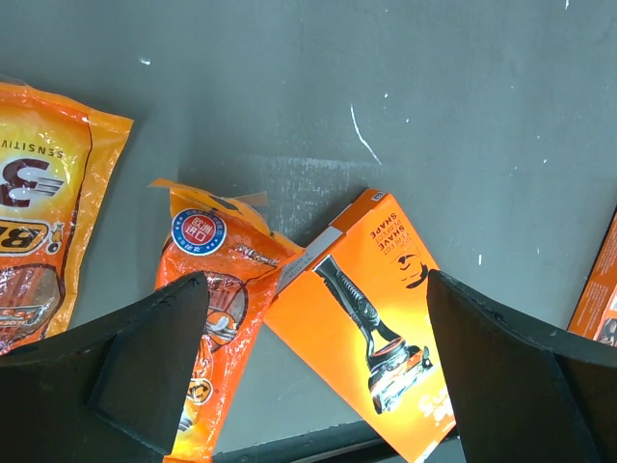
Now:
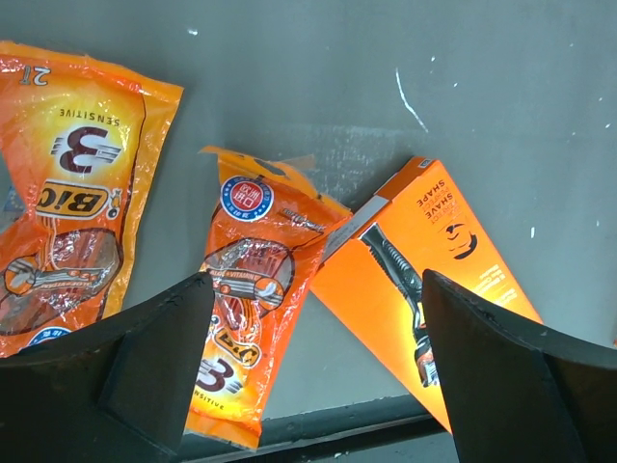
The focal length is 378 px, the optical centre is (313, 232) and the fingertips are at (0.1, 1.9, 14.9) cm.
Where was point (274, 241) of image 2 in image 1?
[227, 275]
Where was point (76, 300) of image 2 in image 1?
[9, 340]
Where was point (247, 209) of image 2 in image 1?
[199, 243]
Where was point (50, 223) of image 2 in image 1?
out of view
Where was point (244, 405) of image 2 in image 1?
[194, 443]
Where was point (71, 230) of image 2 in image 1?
[5, 267]
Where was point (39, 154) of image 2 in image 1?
out of view
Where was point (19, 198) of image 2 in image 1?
out of view
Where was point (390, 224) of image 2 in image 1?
[344, 255]
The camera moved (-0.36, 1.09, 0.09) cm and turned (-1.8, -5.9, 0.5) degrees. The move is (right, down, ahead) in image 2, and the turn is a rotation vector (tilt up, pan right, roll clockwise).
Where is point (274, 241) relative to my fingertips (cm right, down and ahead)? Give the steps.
Match in image 1: (227, 275)
Lens distortion: small
Corrected for the turn = (227, 275) rotated by (1.8, 5.9, -0.5) degrees = (268, 263)
Parallax in y = 263 − 241 = 22 px
Pixels from centre = 263 − 232 = 31 px
Depth = (focal length × move down − pixels from centre × move ahead) ÷ parallax = (378 × 1.09 − 31 × 0.09) ÷ 22 = (412.02 − 2.79) ÷ 22 = 409.23 ÷ 22 = 18.6 cm
Right of the camera = (x − centre x) × depth ÷ focal length = (274 − 313) × 18.6 ÷ 378 = -1.9 cm
Down from the camera = (y − centre y) × depth ÷ focal length = (241 − 232) × 18.6 ÷ 378 = 0.4 cm
Offset = (right, down, depth) − fingertips = (-1.9, 0.4, 18.6) − (0.1, 1.9, 14.9) = (-2.0, -1.5, 3.7) cm
Is that point where the fingertips would close? no
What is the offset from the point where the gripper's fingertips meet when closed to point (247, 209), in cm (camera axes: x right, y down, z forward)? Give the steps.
Match in image 1: (199, 243)
Lens distortion: small
Corrected for the turn = (199, 243) rotated by (1.8, 5.9, -0.5) degrees = (240, 232)
Parallax in y = 232 − 209 = 23 px
Pixels from centre = 232 − 232 = 0 px
Depth = (focal length × move down − pixels from centre × move ahead) ÷ parallax = (378 × 1.09 − 0 × 0.09) ÷ 23 = (412.02 − 0) ÷ 23 = 412.02 ÷ 23 = 17.9 cm
Right of the camera = (x − centre x) × depth ÷ focal length = (247 − 313) × 17.9 ÷ 378 = -3.1 cm
Down from the camera = (y − centre y) × depth ÷ focal length = (209 − 232) × 17.9 ÷ 378 = -1.1 cm
Offset = (right, down, depth) − fingertips = (-3.1, -1.1, 17.9) − (0.1, 1.9, 14.9) = (-3.2, -3.0, 3.0) cm
Is that point where the fingertips would close? no
